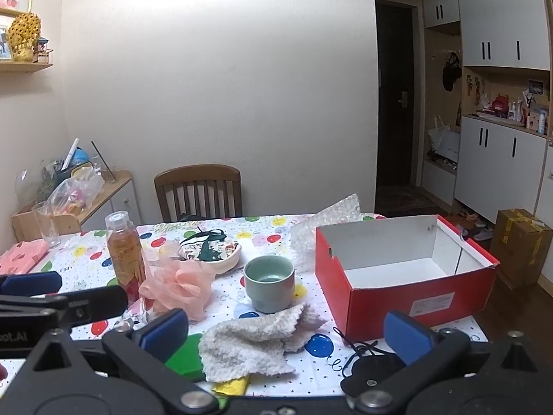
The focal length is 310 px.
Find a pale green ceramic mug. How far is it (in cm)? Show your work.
Position in the image: (275, 269)
Edges: (245, 284), (294, 284)
Size in the image = 294 - 245 = 49 px
True size ≈ 7.9 cm
Depth = focal length * true size / size in the image = 310 * 7.9 / 49 = 50.0 cm
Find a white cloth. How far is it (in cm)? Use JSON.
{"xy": [236, 348], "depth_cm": 38.6}
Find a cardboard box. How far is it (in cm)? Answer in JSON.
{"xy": [520, 239], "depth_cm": 147.1}
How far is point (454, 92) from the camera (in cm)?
252.8
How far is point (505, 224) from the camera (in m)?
1.60
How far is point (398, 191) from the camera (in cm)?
316.7
